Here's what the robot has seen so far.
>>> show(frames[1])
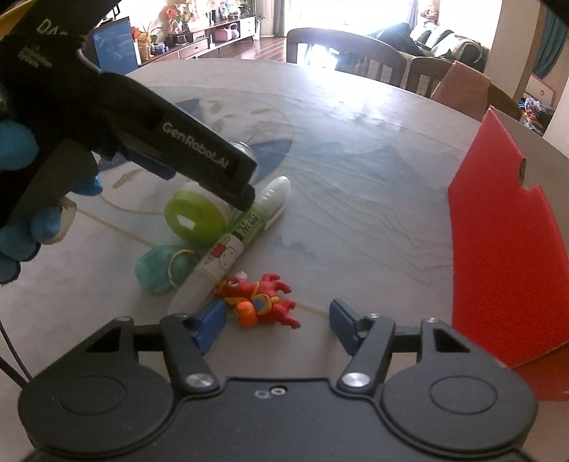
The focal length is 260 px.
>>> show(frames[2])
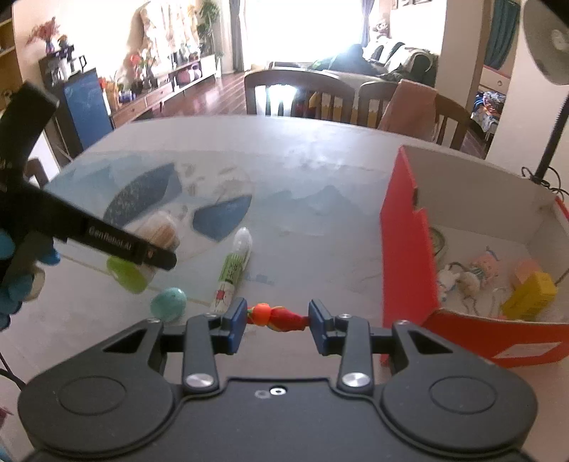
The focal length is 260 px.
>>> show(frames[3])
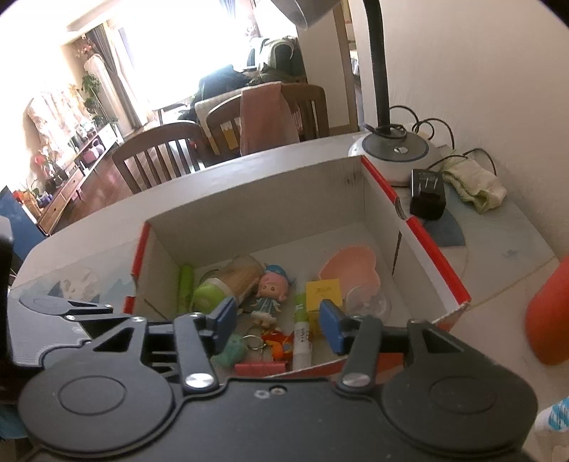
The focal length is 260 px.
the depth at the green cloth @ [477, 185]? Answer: In camera coordinates, the green cloth @ [477, 185] has a depth of 0.342 m.
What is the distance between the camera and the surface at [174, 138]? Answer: From the lens, the surface at [174, 138] is about 0.901 m away.
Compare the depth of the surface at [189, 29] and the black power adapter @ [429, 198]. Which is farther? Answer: Of the two, the surface at [189, 29] and the black power adapter @ [429, 198], the farther is the surface at [189, 29].
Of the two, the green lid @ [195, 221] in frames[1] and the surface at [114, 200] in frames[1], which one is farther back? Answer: Out of the green lid @ [195, 221] in frames[1] and the surface at [114, 200] in frames[1], the one further from the camera is the surface at [114, 200] in frames[1].
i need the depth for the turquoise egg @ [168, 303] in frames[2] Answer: The depth of the turquoise egg @ [168, 303] in frames[2] is 0.230 m.
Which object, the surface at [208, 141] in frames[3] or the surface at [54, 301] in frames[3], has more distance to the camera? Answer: As for the surface at [208, 141] in frames[3] and the surface at [54, 301] in frames[3], the farther away is the surface at [208, 141] in frames[3].
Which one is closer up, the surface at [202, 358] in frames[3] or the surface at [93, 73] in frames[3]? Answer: Of the surface at [93, 73] in frames[3] and the surface at [202, 358] in frames[3], the one nearer the lens is the surface at [202, 358] in frames[3].
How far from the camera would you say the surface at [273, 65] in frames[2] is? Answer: The surface at [273, 65] in frames[2] has a depth from the camera of 2.875 m.
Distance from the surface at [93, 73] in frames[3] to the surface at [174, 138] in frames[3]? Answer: Going straight from the surface at [174, 138] in frames[3] to the surface at [93, 73] in frames[3] covers 4.175 m.
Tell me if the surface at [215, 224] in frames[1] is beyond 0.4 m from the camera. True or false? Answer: False
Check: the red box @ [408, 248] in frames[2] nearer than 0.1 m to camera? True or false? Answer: False
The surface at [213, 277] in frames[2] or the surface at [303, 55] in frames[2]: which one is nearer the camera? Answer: The surface at [213, 277] in frames[2] and the surface at [303, 55] in frames[2] differ in depth, and the closer of them is the surface at [213, 277] in frames[2].
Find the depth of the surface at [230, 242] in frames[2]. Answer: The surface at [230, 242] in frames[2] has a depth from the camera of 0.310 m.
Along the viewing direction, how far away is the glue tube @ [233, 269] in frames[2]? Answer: Looking through the camera, the glue tube @ [233, 269] in frames[2] is about 0.264 m away.
